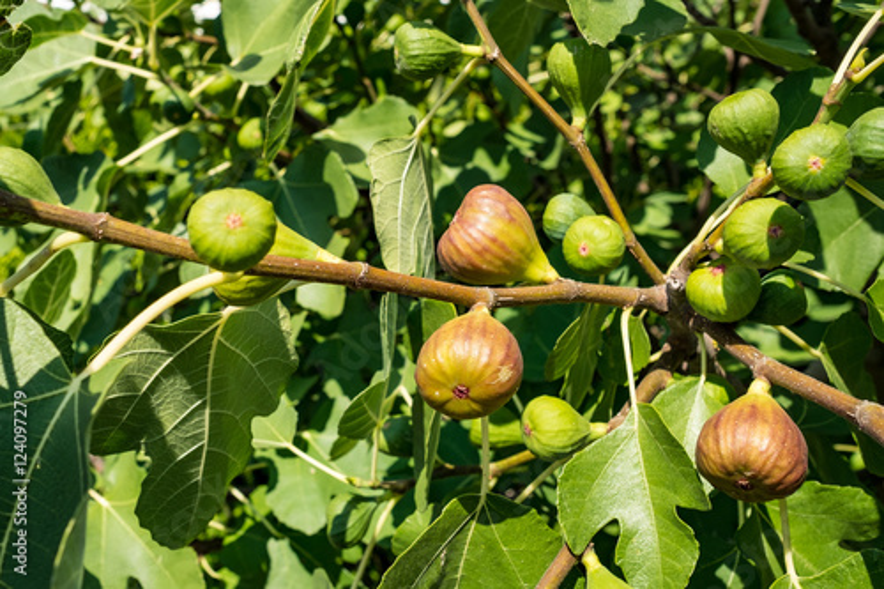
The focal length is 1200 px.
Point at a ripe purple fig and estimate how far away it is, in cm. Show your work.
Pixel: (494, 241)
Endpoints: (455, 216), (556, 280)
Size in pixels = √((556 - 455)² + (280 - 216)²) = 120 px
Actual size ≈ 5.1 cm
Distance = focal length · actual size / size in pixels = 1200 · 5.1 / 120 = 51.0 cm
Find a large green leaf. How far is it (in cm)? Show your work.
Pixel: (195, 409)
Endpoints: (140, 520), (244, 308)
Size in pixels = √((244 - 140)² + (520 - 308)²) = 236 px
Actual size ≈ 10.9 cm
Distance = focal length · actual size / size in pixels = 1200 · 10.9 / 236 = 55.4 cm
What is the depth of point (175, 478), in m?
0.558
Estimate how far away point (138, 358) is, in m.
0.519
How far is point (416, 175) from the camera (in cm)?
61.5
